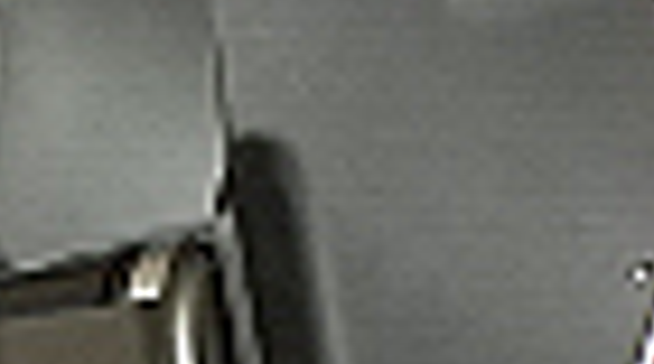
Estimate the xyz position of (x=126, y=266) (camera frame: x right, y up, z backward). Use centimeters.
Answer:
(-8.8, -3.7, -36.4)

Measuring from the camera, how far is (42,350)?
0.28 metres

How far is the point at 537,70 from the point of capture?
422 mm

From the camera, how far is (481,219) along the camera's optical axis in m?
0.42

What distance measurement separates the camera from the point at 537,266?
41.2 centimetres

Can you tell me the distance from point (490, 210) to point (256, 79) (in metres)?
0.14

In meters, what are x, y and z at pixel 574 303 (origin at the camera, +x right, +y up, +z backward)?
(0.116, -0.057, -0.406)

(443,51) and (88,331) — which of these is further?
(443,51)

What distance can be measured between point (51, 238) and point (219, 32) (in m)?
0.16

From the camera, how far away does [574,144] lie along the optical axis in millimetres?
415

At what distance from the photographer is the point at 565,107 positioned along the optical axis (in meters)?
0.42

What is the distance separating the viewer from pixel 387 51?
43.9 centimetres

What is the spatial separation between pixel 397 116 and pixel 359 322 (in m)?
0.11

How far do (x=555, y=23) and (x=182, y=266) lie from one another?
0.712 feet

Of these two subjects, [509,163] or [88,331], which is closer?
[88,331]

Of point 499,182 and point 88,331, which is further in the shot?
point 499,182

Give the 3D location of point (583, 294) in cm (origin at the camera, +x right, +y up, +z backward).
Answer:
(12.0, -5.3, -40.6)

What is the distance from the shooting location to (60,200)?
500mm

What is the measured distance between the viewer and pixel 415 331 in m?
0.41

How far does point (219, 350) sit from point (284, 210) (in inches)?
3.77

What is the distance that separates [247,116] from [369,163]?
0.230 ft
